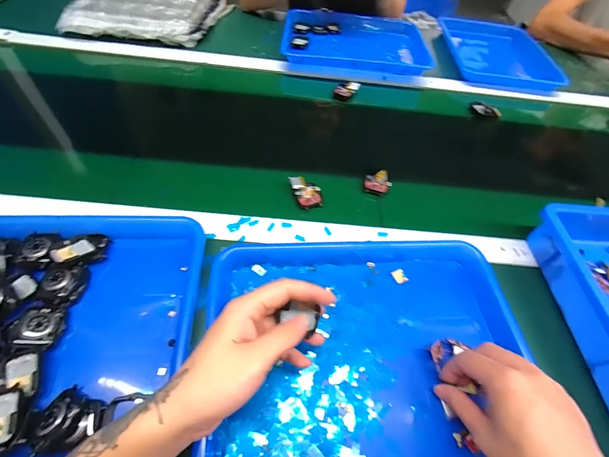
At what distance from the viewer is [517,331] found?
0.324m

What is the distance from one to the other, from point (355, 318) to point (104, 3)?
31.17 inches

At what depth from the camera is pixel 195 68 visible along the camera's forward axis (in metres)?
0.701

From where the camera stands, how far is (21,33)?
62.2cm

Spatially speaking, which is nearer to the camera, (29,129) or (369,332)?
(369,332)

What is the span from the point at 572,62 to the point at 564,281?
76.2 centimetres

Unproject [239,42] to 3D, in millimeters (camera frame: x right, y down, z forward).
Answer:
(-148, -427, 689)

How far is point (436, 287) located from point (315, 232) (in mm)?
167

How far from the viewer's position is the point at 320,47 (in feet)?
2.217

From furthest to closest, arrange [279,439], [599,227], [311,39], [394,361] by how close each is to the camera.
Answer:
[311,39], [599,227], [394,361], [279,439]

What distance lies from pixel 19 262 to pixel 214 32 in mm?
626

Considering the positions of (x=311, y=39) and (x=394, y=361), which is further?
(x=311, y=39)

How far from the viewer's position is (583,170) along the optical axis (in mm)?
1065

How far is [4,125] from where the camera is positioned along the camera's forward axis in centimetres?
71.3

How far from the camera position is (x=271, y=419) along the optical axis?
0.276m

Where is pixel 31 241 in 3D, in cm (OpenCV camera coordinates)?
(-30.4, 1.4, 33.5)

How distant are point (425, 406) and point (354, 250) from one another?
0.175m

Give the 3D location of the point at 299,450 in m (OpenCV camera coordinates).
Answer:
(-0.005, 0.197, 0.267)

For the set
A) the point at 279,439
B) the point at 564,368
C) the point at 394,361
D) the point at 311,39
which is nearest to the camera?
the point at 279,439

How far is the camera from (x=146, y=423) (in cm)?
19.0

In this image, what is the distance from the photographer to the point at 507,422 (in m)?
0.225

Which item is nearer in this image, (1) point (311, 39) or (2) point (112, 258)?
(2) point (112, 258)

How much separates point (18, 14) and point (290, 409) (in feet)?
3.073
